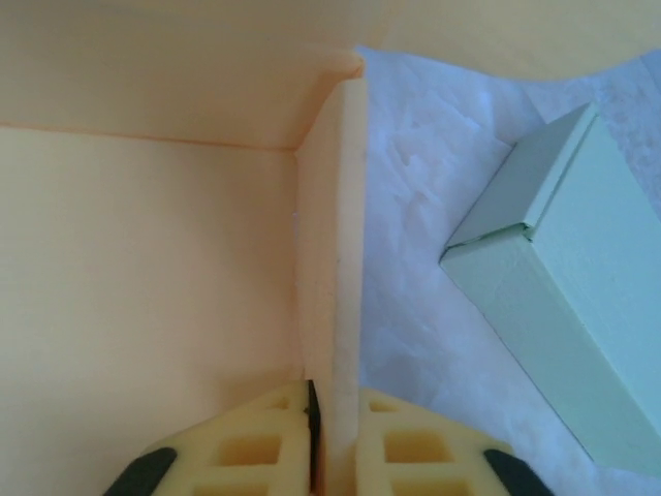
distance from camera to the spot at (560, 234)? Answer: Around 15.8 centimetres.
Camera-to-spot at (59, 167) range? Answer: Around 10.7 centimetres.
Please estimate how far the spot at (447, 300) lies from the spot at (560, 234). Answer: Around 5.1 centimetres.
Give me the depth of the spot at (248, 394). Answer: Around 11.8 centimetres.
How far is the spot at (501, 318) from me, looking through this camera? Answer: Around 17.9 centimetres.
Depth estimate for the spot at (387, 121), please. Answer: Around 17.7 centimetres.
Tell me the distance between the camera and the spot at (561, 435). Answer: Around 20.0 centimetres.
